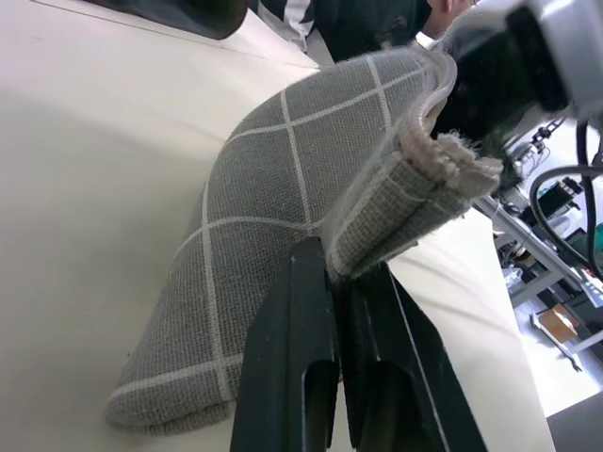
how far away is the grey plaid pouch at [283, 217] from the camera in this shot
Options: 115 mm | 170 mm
115 mm

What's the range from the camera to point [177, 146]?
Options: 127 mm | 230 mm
230 mm

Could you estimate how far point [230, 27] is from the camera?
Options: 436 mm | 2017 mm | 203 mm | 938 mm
436 mm

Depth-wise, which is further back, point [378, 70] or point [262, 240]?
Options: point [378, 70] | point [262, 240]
point [378, 70]

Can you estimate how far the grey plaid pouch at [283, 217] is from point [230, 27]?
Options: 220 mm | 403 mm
403 mm

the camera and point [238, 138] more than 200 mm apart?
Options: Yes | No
No

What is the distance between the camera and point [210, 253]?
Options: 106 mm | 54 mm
106 mm

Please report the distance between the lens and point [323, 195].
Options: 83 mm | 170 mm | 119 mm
119 mm

